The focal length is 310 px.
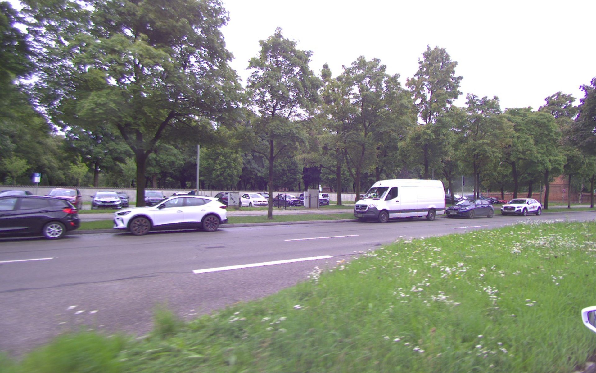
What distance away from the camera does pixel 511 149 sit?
96.4 ft

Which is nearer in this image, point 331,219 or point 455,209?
point 331,219

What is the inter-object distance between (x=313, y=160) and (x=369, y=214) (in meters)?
11.1

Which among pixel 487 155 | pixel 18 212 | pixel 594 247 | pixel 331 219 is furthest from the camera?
pixel 487 155

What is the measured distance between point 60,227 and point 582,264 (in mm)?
13997

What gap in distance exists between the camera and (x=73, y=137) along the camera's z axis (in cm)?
4465

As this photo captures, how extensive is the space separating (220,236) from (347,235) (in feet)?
14.7

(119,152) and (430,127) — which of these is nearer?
(430,127)

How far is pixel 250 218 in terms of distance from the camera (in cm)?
1645

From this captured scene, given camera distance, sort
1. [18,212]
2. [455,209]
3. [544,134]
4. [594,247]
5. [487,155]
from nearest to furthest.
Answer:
[594,247], [18,212], [455,209], [487,155], [544,134]

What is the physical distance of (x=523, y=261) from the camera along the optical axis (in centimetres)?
494

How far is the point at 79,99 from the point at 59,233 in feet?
15.9

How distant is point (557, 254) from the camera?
5540mm

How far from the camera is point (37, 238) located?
9994 millimetres

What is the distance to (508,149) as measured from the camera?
29.7 metres

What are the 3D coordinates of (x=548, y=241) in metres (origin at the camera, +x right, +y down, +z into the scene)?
(5.27, 1.06, 6.49)

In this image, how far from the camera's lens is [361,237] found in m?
10.4

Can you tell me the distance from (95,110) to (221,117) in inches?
191

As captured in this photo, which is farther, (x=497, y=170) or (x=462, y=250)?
(x=497, y=170)

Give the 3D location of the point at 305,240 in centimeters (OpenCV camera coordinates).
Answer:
(17, 160, 990)

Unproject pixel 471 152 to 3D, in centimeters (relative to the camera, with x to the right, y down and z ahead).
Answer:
(1606, -327, 2864)

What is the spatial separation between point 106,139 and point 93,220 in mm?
37604

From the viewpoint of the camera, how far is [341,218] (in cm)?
1873
